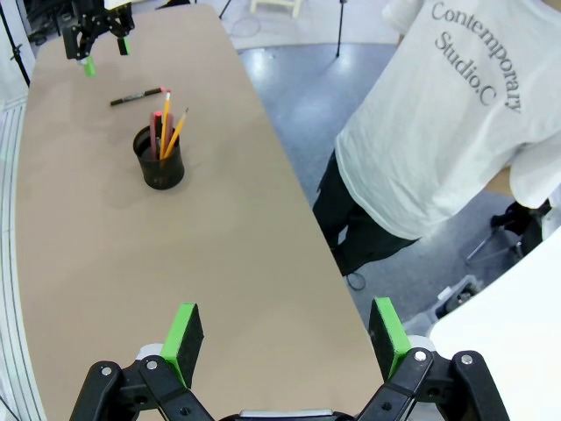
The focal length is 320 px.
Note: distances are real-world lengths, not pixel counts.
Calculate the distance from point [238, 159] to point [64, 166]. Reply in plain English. A string stretched from point [238, 159] to point [64, 166] would measure 0.382 m.
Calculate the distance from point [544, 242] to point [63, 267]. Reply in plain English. A string stretched from point [544, 242] to point [63, 267] would measure 1.193 m.
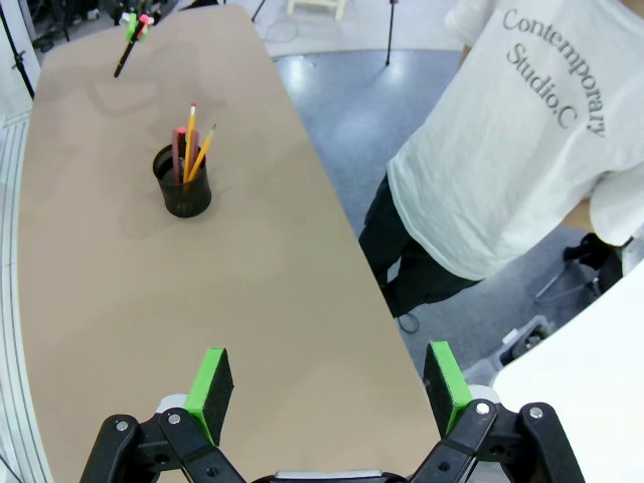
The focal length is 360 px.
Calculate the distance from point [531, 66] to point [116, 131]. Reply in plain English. A string stretched from point [531, 66] to point [116, 131] would measure 0.736 m.
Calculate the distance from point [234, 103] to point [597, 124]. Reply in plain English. A string stretched from point [234, 103] to point [597, 124] would measure 0.652 m.
